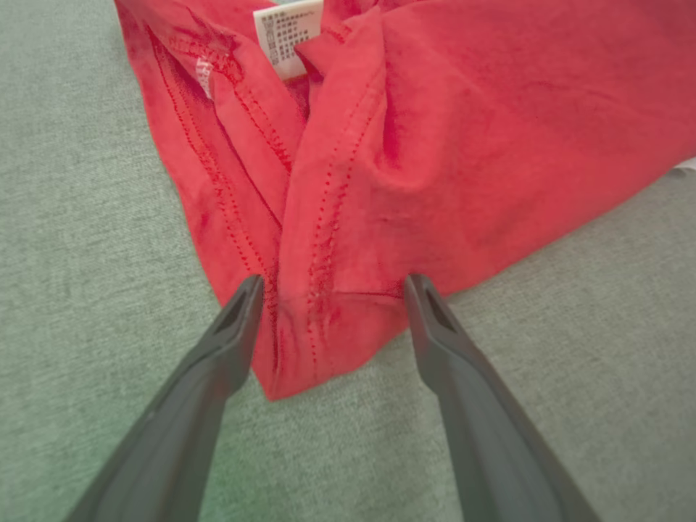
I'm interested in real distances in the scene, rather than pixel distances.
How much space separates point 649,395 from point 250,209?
0.153m

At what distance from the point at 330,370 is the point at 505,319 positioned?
0.065 metres

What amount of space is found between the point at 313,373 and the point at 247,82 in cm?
10.5

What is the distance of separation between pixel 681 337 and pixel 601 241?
4.6 cm

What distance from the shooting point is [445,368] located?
0.257ft

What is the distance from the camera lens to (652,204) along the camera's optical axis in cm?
16.6

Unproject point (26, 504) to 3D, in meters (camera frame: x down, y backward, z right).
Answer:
(0.061, -0.076, -0.080)

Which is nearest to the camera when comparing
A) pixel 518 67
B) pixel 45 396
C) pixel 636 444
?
pixel 45 396

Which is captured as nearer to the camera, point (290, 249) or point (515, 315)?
point (290, 249)

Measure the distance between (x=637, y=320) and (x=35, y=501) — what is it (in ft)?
0.655

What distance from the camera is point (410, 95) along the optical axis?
120mm

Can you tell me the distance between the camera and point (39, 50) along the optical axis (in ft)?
0.541

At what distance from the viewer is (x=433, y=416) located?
10.3cm

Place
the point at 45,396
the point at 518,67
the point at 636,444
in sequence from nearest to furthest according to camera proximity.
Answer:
the point at 45,396 → the point at 636,444 → the point at 518,67

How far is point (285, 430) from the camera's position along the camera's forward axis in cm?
9.4

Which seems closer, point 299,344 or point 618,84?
point 299,344

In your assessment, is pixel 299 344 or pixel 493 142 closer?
pixel 299 344

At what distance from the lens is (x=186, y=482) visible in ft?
0.194

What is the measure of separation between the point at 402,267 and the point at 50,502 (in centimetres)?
11.3

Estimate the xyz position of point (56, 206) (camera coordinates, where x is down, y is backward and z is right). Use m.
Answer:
(-0.019, -0.115, -0.101)

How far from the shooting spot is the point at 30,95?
14.3 centimetres

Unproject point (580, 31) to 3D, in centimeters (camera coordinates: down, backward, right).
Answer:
(-8.3, -13.0, 8.4)

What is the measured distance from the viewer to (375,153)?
10.2cm
